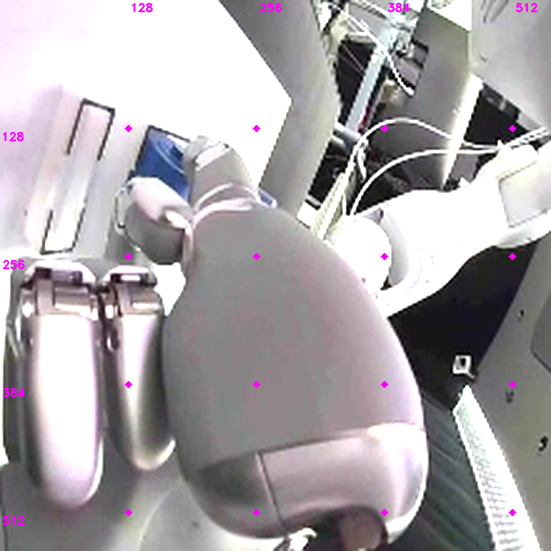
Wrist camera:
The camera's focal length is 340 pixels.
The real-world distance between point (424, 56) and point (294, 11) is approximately 1.38 m.
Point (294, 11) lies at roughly 0.27 m from the camera.
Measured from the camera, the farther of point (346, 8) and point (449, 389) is point (449, 389).
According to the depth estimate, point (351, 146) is 1.40 m from the camera.
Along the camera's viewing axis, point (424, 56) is 1.34 m out.
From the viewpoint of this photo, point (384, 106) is 1.47 m away.
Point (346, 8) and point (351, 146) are 0.61 m apart.
